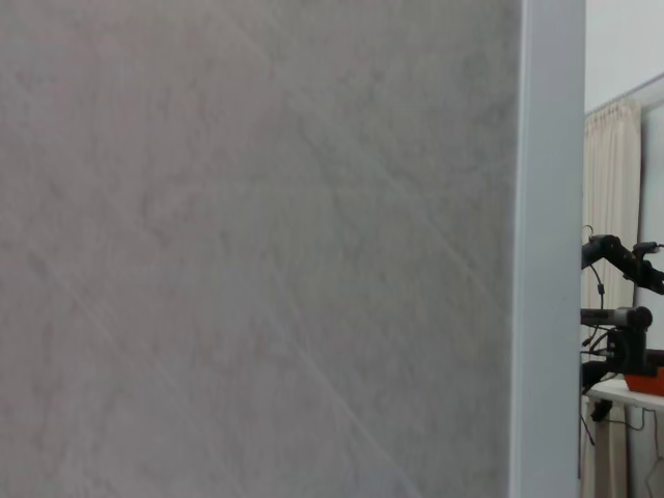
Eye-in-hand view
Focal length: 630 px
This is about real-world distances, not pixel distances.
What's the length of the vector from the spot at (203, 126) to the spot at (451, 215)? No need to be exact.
21 cm
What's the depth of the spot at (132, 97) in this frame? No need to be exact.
49 cm
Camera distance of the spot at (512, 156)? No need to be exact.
54 cm
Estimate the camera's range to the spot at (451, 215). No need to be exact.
53 cm
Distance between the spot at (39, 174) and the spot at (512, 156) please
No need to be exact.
38 cm
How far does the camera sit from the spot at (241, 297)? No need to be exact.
49 cm
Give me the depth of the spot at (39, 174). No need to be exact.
47 cm
